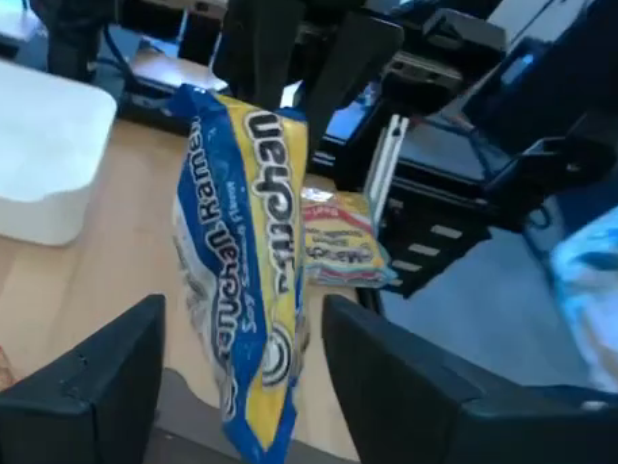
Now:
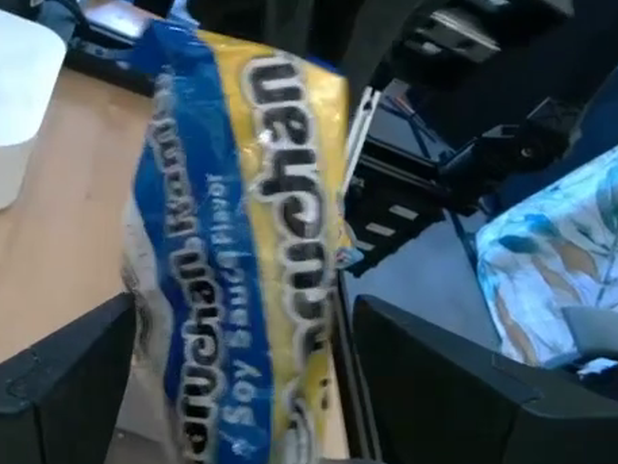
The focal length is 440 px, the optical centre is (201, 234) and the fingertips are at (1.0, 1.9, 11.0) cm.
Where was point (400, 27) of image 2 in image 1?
[356, 77]
